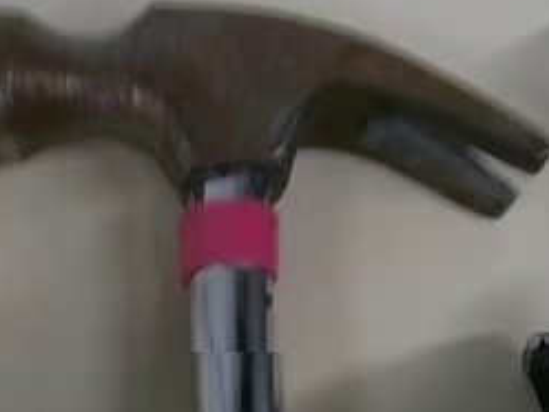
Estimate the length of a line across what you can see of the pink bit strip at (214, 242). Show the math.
True size ≈ 1.1 cm
Edge pixels: (180, 245), (277, 239)
Size in pixels = √((277 - 180)² + (245 - 239)²) = 97 px
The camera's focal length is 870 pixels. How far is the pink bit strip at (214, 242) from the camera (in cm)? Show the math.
Depth = focal length · true size / size in pixels = 870 · 1.1 / 97 = 9.9 cm
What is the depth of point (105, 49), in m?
0.11
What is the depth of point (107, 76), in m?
0.11
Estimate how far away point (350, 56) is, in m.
0.11
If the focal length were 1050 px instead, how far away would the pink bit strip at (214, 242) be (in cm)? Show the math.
Depth = focal length · true size / size in pixels = 1050 · 1.1 / 97 = 11.9 cm
